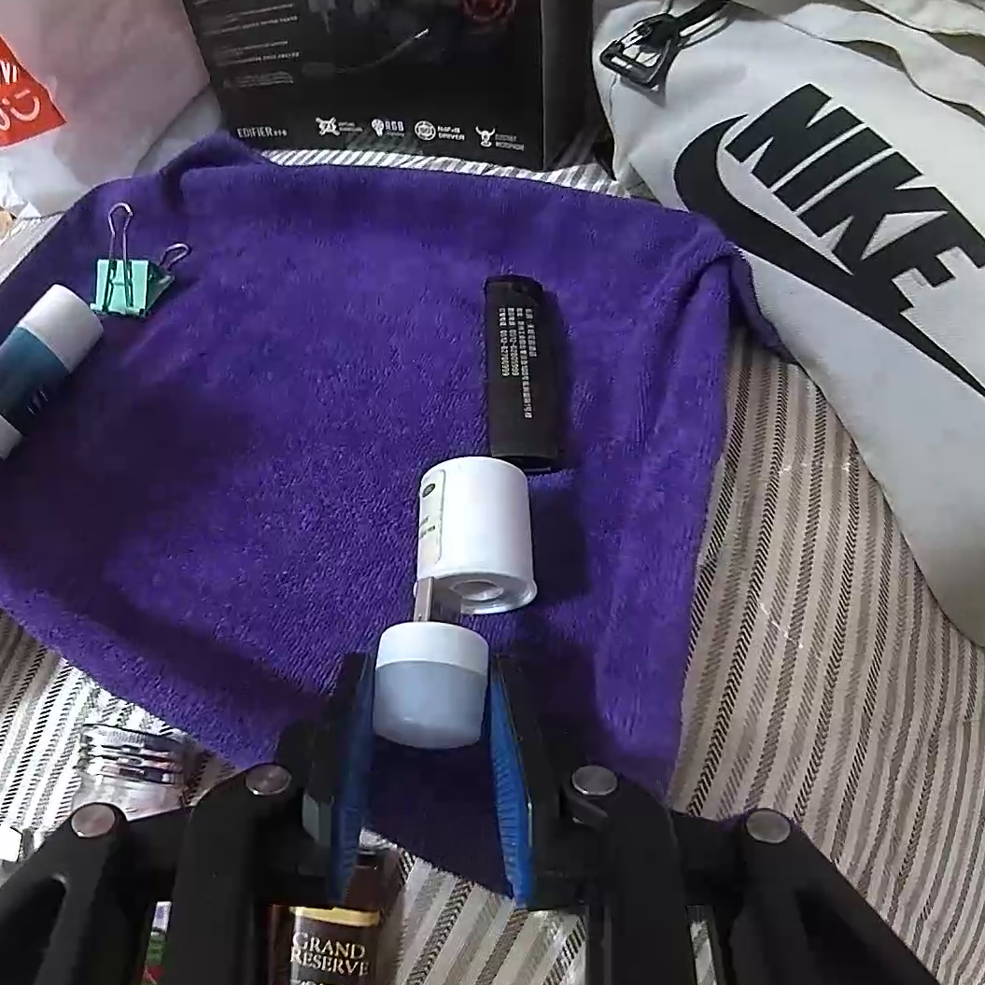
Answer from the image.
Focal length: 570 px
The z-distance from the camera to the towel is 174 mm.
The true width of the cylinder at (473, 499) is 27 mm.
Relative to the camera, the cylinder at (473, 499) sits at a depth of 135 mm.
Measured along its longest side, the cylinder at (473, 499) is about 39 mm.
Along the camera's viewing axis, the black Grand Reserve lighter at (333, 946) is 110 mm out.
